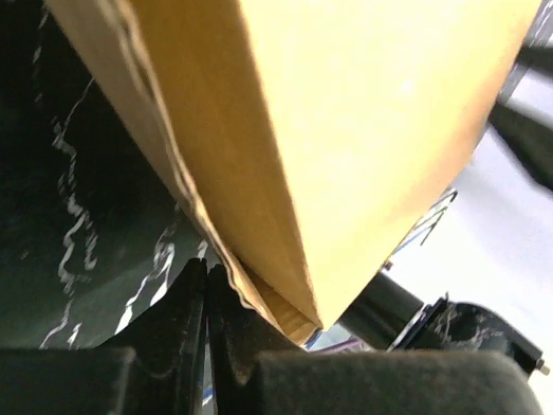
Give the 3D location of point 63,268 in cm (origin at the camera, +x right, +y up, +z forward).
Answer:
(-5.8, -1.6, 11.7)

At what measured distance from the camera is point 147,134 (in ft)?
0.273

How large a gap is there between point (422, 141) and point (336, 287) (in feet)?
0.173

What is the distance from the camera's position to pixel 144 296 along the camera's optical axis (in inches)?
6.30

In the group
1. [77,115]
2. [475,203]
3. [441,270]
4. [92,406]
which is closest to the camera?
[92,406]

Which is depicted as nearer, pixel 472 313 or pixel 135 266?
pixel 135 266

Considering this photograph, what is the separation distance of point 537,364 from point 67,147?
0.389 m

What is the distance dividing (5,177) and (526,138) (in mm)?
173

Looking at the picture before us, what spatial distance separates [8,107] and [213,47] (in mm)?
44

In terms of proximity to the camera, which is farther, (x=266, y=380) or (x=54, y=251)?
(x=54, y=251)

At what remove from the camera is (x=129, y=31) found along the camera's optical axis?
0.209 ft

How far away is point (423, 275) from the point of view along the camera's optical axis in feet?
2.311

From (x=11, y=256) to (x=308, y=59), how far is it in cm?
8.0

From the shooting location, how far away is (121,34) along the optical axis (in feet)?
0.209

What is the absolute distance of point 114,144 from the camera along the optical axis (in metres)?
0.107

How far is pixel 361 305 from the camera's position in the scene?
1.346 ft

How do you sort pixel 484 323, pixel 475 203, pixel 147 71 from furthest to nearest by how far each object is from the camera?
pixel 475 203, pixel 484 323, pixel 147 71

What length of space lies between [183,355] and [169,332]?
0.034 ft

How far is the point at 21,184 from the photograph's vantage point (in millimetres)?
91

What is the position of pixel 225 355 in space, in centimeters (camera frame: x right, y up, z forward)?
(-0.9, -2.5, 7.7)

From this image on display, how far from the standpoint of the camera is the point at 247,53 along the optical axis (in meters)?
0.062

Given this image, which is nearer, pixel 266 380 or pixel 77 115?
pixel 266 380

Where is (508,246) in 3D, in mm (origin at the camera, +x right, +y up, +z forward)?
(297, -51, 635)
